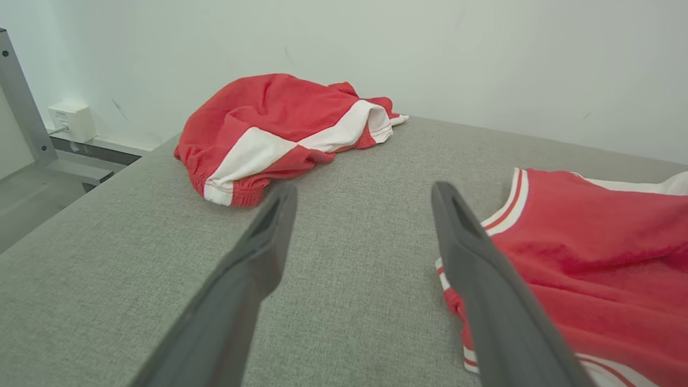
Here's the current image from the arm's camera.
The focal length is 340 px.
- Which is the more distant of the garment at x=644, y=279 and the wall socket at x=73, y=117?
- The wall socket
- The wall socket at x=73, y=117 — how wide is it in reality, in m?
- 0.095 m
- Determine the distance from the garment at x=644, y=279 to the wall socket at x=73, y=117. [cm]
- 110.4 cm
